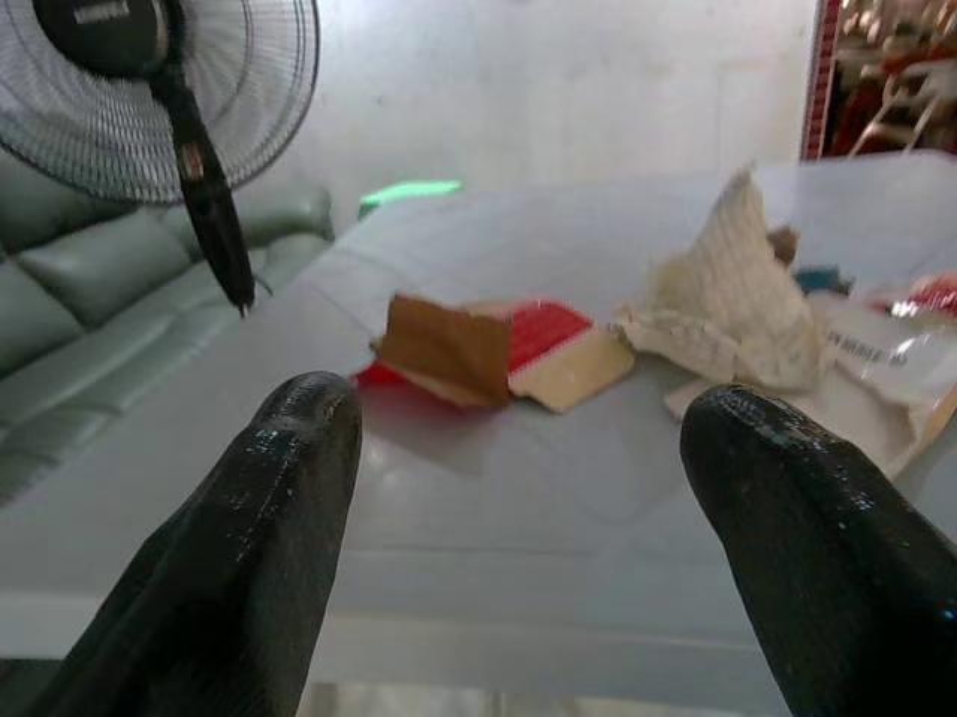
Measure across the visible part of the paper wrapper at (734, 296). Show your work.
Actual size ≈ 9.9 cm
Edges: (684, 254), (824, 371)
Apparent size = √((824 - 684)² + (371 - 254)²) = 182 px
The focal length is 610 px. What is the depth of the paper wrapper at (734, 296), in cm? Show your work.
Depth = focal length · actual size / apparent size = 610 · 9.9 / 182 = 33.2 cm
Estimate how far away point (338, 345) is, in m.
0.465
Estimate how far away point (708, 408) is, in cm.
9.5
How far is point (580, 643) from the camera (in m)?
0.203
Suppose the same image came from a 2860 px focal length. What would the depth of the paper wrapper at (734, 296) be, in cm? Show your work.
Depth = focal length · actual size / apparent size = 2860 · 9.9 / 182 = 155.6 cm
